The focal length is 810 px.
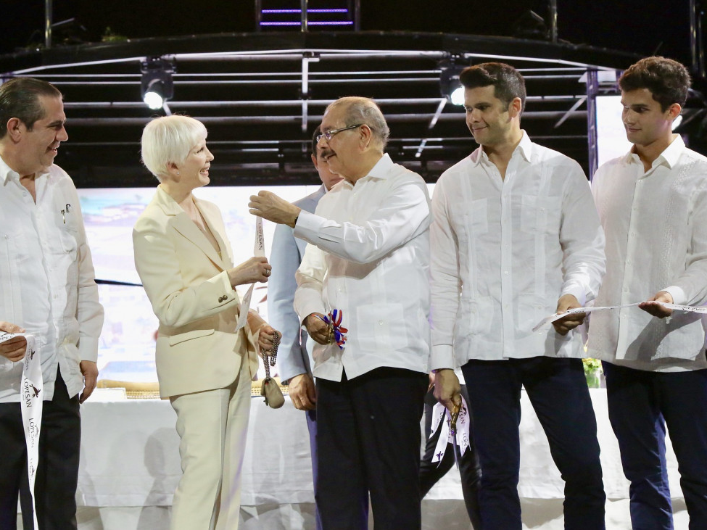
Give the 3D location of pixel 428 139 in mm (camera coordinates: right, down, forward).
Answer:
(715, -1188, 7669)

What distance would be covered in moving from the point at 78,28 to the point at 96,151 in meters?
2.04

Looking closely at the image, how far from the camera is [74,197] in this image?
2851 mm

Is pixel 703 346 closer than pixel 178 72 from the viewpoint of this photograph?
Yes

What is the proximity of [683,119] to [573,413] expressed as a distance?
215 inches

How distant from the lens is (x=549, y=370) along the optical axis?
2.53 m

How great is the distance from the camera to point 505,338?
251 cm

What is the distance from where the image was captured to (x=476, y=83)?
2.63 metres

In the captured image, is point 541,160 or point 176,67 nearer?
point 541,160

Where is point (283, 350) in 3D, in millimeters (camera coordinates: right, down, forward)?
(-262, 323, 3078)

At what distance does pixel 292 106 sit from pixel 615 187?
5022mm

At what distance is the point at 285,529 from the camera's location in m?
3.68

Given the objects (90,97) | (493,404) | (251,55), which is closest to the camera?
(493,404)

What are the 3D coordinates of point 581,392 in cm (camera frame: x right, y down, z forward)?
(72, 40, 254)

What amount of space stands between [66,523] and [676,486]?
257 cm

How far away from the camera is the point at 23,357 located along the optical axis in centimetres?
246

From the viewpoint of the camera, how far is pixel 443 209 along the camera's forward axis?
8.94ft

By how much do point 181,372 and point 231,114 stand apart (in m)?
5.30

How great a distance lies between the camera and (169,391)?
8.87 feet

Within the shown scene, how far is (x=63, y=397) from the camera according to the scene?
267cm

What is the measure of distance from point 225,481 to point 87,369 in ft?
2.02

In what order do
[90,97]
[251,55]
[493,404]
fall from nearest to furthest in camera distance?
[493,404] < [251,55] < [90,97]
